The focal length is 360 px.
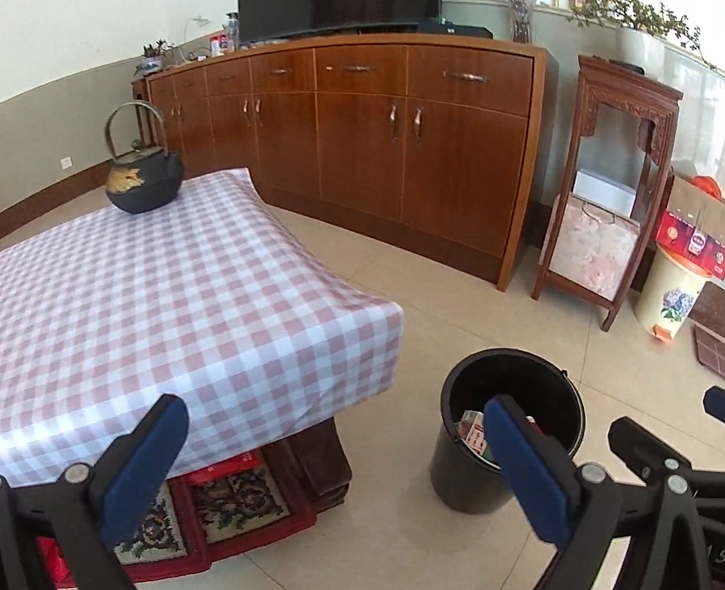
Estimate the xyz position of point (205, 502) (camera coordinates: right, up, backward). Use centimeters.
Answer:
(-24.9, -34.0, -46.3)

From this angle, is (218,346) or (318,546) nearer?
(218,346)

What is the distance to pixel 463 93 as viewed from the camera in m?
0.870

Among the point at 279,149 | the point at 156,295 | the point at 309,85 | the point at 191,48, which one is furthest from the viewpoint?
the point at 191,48

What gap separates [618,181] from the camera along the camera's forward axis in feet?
3.361

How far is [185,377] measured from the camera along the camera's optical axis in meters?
0.246

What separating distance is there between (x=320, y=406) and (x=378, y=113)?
1.014 metres

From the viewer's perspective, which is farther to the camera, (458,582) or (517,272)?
(517,272)

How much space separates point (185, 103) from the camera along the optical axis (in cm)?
162.0

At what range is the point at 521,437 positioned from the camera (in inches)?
3.41

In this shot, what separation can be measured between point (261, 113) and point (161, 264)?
125.2cm

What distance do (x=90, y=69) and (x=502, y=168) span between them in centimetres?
283.5

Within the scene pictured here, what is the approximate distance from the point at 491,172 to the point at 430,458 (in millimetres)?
786

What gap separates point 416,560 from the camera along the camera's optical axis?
0.485m

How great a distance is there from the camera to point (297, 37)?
53.10 inches

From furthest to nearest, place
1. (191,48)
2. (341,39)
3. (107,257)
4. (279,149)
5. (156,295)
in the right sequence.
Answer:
(191,48) → (279,149) → (341,39) → (107,257) → (156,295)

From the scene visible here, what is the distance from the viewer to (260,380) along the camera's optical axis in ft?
0.900

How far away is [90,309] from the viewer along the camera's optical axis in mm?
302

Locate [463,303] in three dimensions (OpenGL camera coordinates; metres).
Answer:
(0.313, -0.026, -1.063)

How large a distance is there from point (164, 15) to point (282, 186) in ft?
7.263

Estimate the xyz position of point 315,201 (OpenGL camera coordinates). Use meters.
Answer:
(-0.193, 0.392, -1.438)

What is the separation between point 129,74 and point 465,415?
121.08 inches
